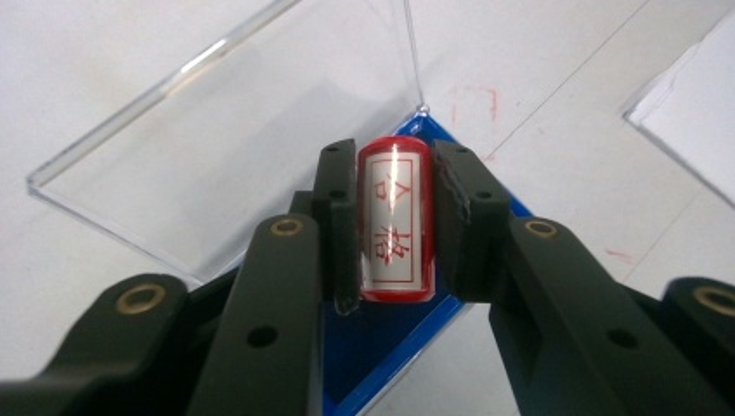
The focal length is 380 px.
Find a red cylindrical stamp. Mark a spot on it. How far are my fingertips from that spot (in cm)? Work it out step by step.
Where the fingertips would meet: pixel (384, 191), depth ≈ 10.8 cm
Red cylindrical stamp: pixel (394, 160), depth ≈ 10.6 cm
Forward = object depth − fingertip depth = 10.6 − 10.8 = -0.2 cm
Right of the fingertips ≈ 0.3 cm
Down from the fingertips ≈ -0.9 cm
Total distance = √(forward² + right² + down²) = √((-0.2)² + 0.3² + (-0.9)²) = 1.0 cm
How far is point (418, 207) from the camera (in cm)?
10.4
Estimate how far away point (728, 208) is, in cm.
19.8
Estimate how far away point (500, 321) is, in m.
0.084
